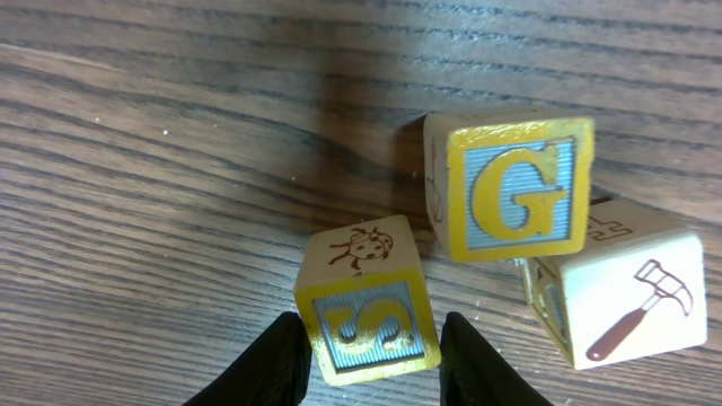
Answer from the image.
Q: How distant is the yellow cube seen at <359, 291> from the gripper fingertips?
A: It's 0.022 m.
